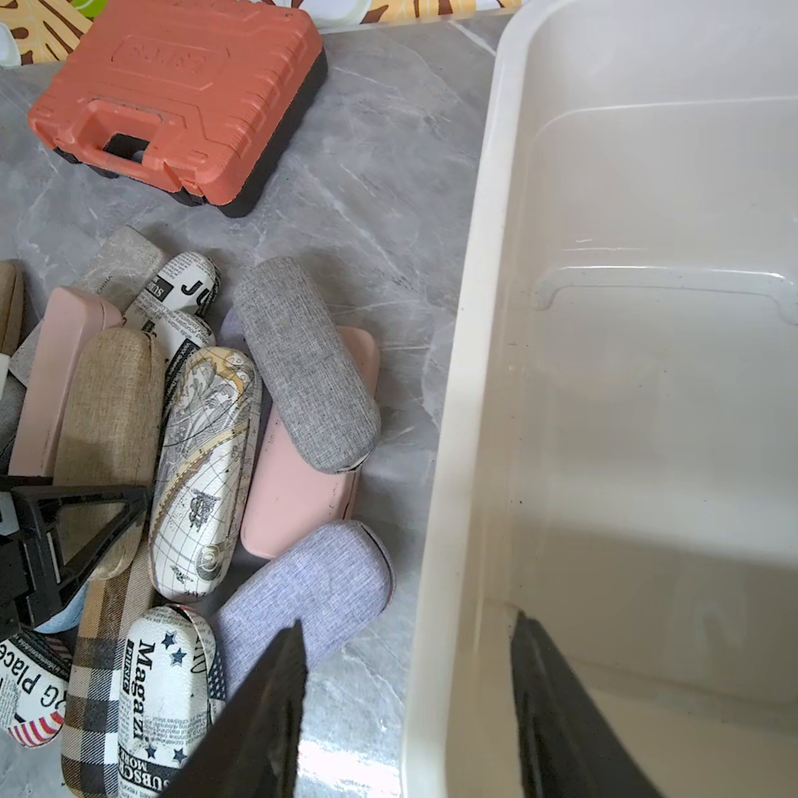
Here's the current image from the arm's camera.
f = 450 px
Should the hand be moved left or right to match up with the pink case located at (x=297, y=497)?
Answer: left
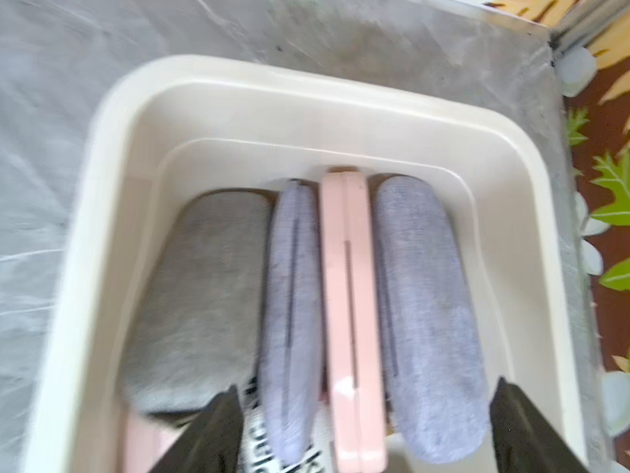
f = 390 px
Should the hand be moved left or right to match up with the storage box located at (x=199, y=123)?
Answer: left
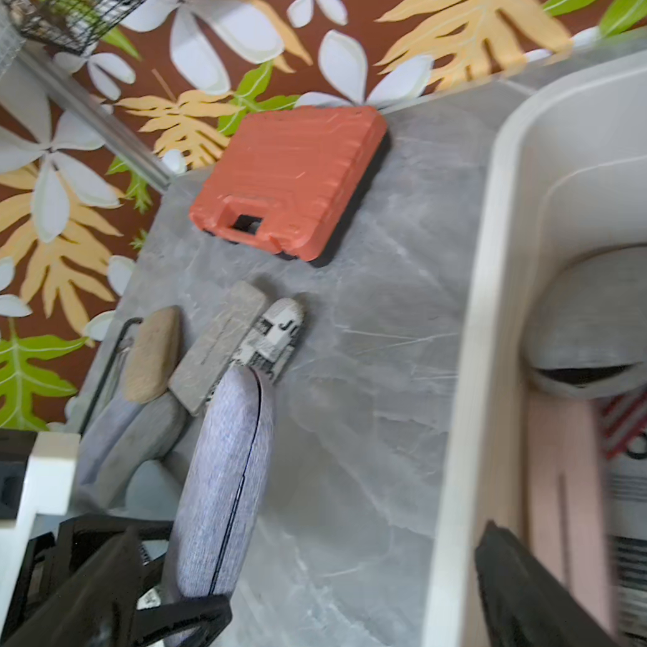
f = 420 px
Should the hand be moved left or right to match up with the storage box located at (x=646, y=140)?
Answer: right
